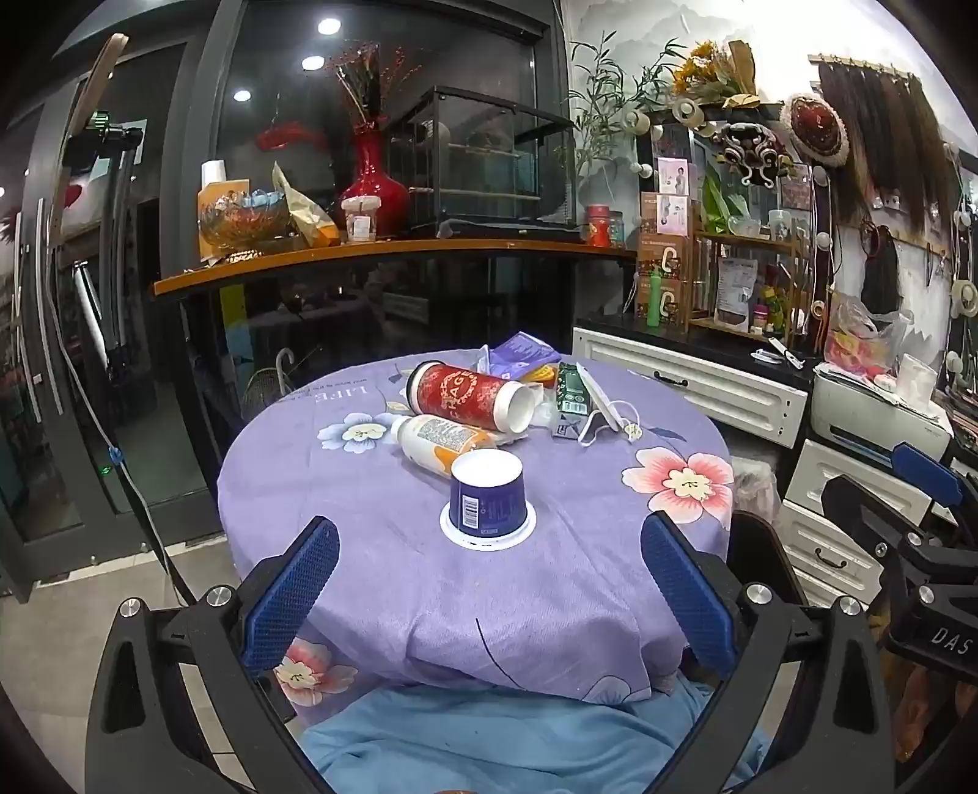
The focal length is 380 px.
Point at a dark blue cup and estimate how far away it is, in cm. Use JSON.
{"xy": [487, 506], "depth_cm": 30.8}
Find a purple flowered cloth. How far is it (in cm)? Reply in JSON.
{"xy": [565, 613], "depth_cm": 24.4}
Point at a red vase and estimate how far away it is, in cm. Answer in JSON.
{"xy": [371, 180], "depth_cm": 97.3}
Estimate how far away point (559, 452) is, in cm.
46.7
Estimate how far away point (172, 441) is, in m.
1.16
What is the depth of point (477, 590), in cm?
26.7
